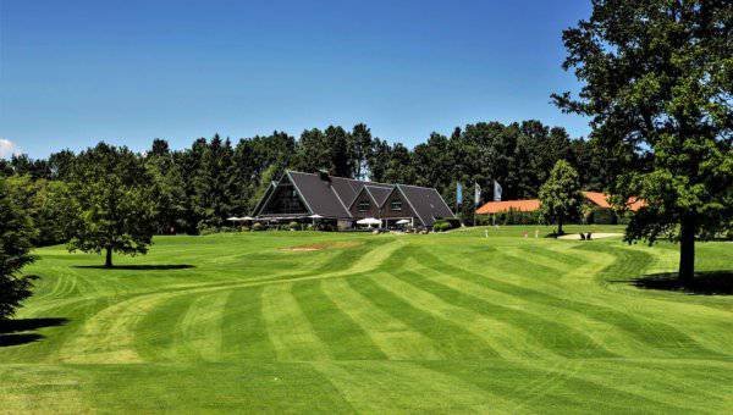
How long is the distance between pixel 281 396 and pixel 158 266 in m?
34.0

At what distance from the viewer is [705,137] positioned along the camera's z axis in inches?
948

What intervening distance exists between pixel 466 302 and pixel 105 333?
42.2ft

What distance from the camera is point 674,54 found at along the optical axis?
24219mm

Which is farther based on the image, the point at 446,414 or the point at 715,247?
the point at 715,247

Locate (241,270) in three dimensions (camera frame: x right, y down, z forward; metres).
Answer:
(-8.43, 4.24, 37.94)

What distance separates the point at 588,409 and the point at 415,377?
336cm

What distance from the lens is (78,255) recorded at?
179 feet

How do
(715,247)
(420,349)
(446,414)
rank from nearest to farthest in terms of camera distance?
1. (446,414)
2. (420,349)
3. (715,247)

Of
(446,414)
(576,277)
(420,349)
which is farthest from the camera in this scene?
(576,277)

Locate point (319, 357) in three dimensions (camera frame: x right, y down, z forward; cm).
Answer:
(-123, 393, 1478)

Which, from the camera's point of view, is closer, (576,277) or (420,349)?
(420,349)

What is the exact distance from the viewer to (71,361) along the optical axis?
50.5 ft

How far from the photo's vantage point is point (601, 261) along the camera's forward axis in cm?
3472

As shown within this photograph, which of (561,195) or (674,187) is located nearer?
(674,187)

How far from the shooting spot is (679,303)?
21703mm

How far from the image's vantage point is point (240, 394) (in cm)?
952

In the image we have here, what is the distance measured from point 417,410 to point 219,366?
18.0ft

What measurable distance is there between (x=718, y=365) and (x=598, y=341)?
10.6 feet

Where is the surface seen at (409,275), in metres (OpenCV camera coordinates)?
(2.31, 3.62, 30.06)

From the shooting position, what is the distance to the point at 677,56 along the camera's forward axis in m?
24.2

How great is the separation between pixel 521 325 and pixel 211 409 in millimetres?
11270

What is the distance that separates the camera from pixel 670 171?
78.1 ft
